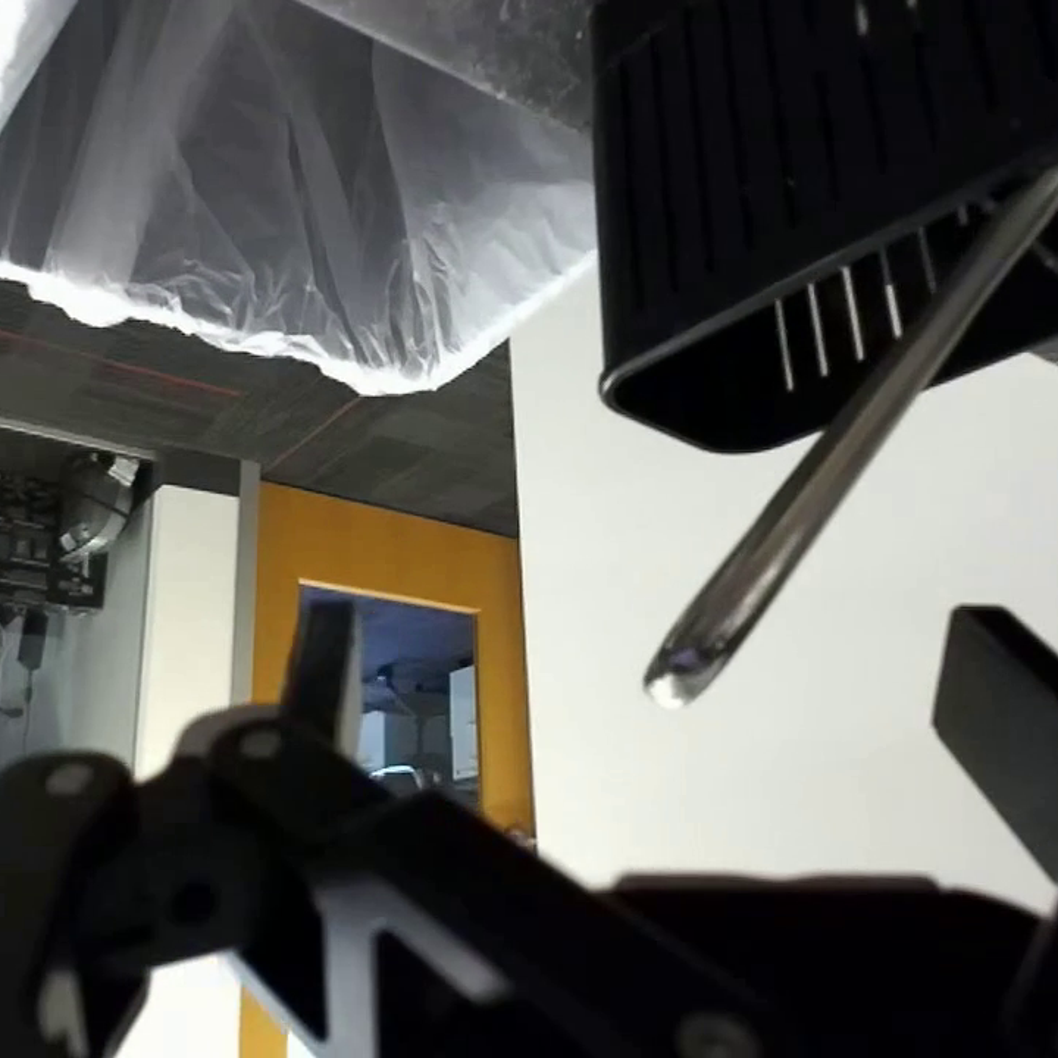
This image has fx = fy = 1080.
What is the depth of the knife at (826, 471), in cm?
18.6
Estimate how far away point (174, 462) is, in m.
2.69
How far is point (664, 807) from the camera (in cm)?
87.8
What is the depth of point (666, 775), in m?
0.88
